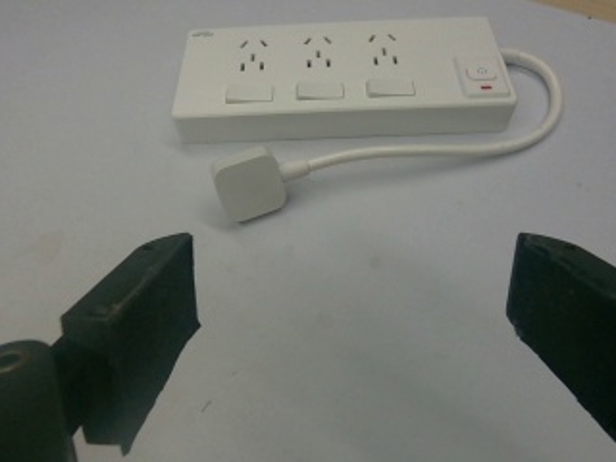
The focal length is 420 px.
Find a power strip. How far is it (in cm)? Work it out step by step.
Pixel: (389, 77)
Edges: (178, 86), (507, 73)
Size in pixels = √((507 − 178)² + (86 − 73)²) = 329 px
Actual size ≈ 20.8 cm
Depth = focal length × actual size / size in pixels = 420 × 20.8 / 329 = 26.6 cm
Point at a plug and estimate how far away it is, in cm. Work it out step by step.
Pixel: (247, 176)
Edges: (218, 195), (280, 173)
Size in pixels = √((280 − 218)² + (195 − 173)²) = 66 px
Actual size ≈ 3.5 cm
Depth = focal length × actual size / size in pixels = 420 × 3.5 / 66 = 22.3 cm
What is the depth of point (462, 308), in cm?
21.3
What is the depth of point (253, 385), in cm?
19.9
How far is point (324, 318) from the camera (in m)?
0.21
